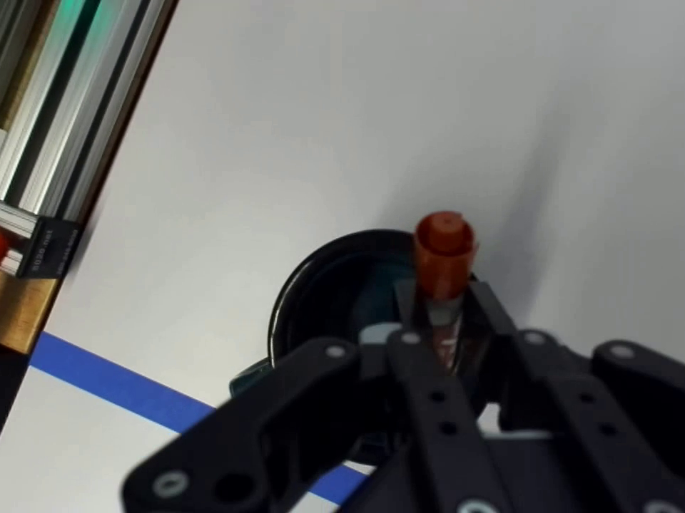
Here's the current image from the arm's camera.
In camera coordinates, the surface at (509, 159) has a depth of 32 cm.
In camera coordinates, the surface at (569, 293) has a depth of 32 cm.
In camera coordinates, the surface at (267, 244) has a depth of 33 cm.
